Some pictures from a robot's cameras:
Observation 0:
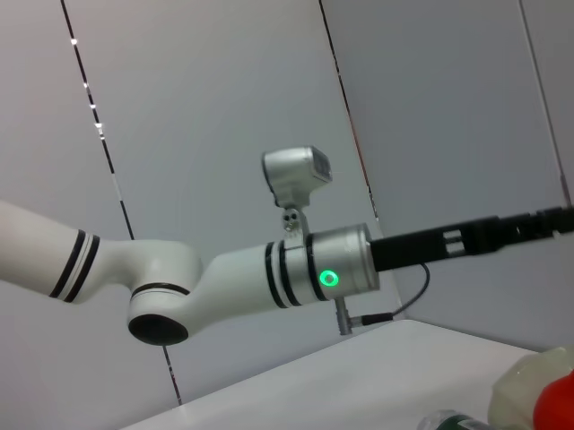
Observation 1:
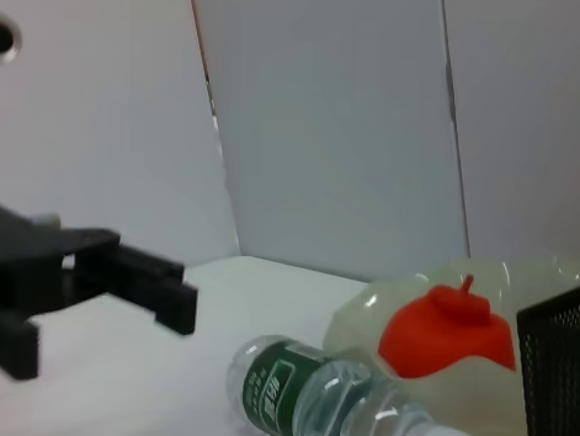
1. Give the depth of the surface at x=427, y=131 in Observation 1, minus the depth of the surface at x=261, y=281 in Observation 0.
18.5 centimetres
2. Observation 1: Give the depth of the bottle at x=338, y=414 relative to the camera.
38.3 centimetres
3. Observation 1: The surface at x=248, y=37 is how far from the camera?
84.9 centimetres
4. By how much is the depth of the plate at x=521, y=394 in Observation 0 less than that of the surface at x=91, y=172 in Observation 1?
39.6 centimetres
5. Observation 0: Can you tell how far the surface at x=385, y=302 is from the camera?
96.1 centimetres
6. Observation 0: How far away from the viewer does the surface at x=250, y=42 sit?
91.1 centimetres
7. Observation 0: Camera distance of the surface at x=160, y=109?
85.9 centimetres
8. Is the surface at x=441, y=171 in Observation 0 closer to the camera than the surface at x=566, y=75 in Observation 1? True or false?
false
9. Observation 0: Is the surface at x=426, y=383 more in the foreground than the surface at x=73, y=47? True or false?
true
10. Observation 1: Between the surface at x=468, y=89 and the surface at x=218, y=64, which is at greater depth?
the surface at x=218, y=64
